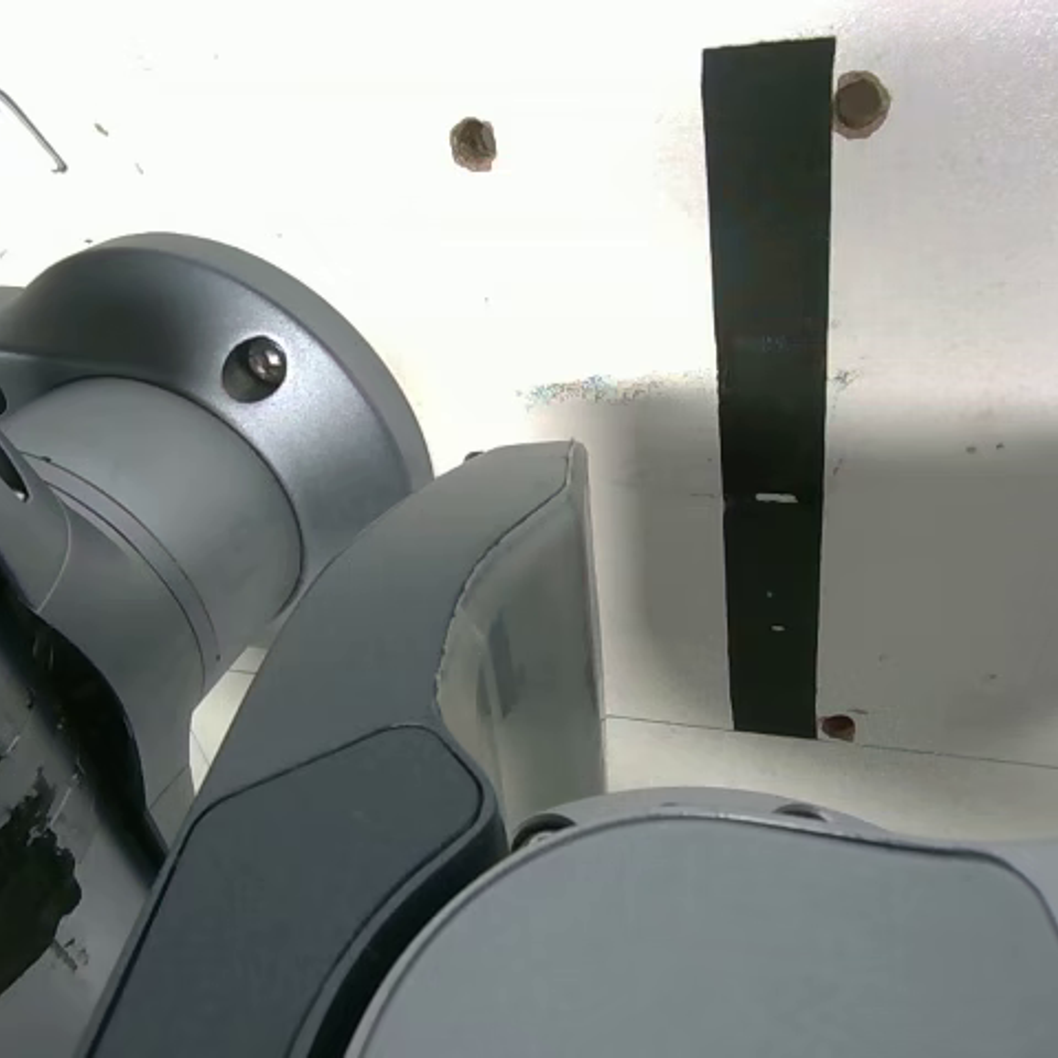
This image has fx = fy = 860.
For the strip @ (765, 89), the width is 2 cm.
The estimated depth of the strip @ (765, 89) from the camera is 13 cm.
